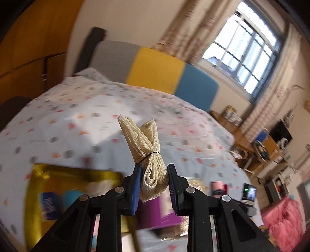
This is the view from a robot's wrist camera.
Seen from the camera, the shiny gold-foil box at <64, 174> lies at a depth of 25.8 centimetres.
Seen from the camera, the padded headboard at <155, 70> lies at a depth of 82.2 centimetres.
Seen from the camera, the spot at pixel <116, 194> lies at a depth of 6.8 centimetres.
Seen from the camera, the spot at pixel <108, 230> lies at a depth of 3.9 centimetres.
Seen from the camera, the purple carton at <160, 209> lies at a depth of 19.5 centimetres.
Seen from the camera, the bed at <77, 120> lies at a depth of 42.4 centimetres.
